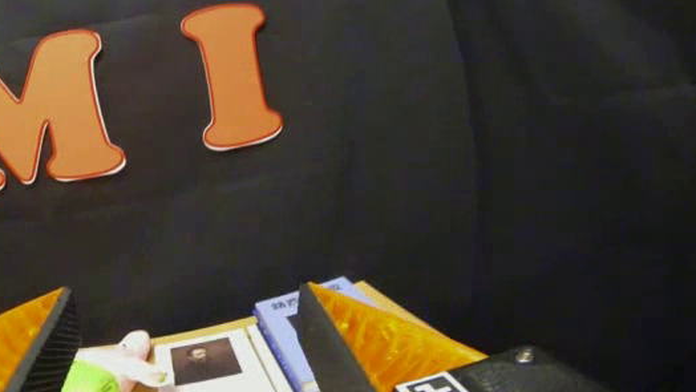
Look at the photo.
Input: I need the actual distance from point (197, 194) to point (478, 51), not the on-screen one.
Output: roughly 73.8 centimetres
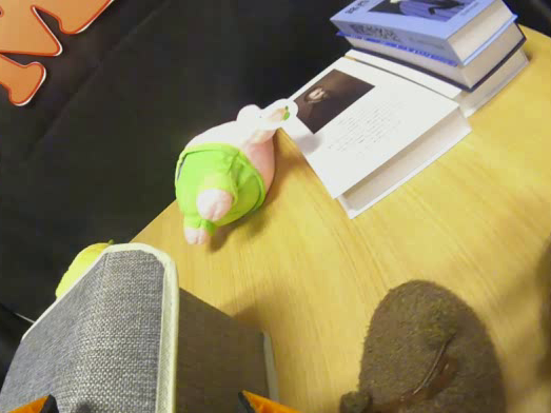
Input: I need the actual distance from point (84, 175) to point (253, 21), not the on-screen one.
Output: roughly 53.8 centimetres
